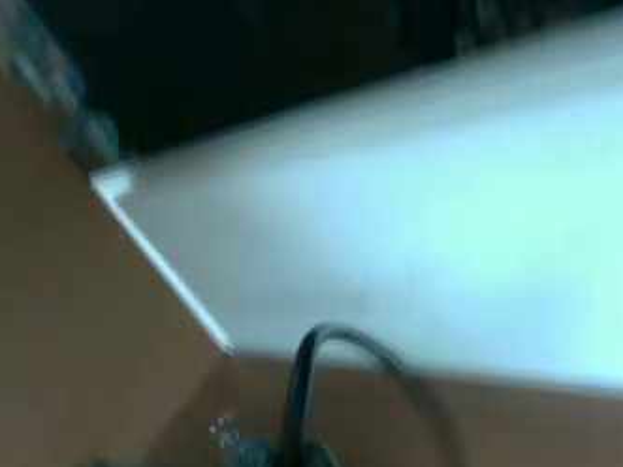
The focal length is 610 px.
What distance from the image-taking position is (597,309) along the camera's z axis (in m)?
0.623

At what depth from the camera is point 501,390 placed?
2.485 ft

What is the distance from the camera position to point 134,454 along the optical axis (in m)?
1.010

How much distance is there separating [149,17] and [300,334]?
526 mm

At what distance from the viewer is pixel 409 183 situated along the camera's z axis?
2.123 ft

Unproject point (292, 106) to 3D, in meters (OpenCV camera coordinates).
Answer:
(-0.023, -0.155, 0.749)

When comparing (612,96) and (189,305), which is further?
(189,305)

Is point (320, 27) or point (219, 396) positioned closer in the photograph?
point (320, 27)

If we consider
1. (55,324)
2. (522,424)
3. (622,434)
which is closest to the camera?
(622,434)

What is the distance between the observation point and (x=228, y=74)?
77.6 centimetres

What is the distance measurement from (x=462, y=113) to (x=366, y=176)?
0.480 feet

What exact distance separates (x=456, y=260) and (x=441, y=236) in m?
0.036

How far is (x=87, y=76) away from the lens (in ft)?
3.103

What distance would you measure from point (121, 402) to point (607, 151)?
0.822m

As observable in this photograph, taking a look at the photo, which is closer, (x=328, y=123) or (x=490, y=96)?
(x=490, y=96)

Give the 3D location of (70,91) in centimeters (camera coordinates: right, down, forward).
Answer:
(-39.2, -23.1, 98.4)

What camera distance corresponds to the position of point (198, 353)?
44.21 inches

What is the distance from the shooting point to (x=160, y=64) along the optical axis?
834 millimetres

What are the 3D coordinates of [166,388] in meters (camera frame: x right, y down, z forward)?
(-0.255, 0.274, 1.065)

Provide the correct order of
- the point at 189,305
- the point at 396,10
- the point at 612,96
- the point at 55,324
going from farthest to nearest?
1. the point at 189,305
2. the point at 55,324
3. the point at 396,10
4. the point at 612,96

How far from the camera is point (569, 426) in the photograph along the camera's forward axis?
0.671 meters

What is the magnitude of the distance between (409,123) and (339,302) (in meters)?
0.345

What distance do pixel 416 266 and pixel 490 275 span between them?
0.090 metres
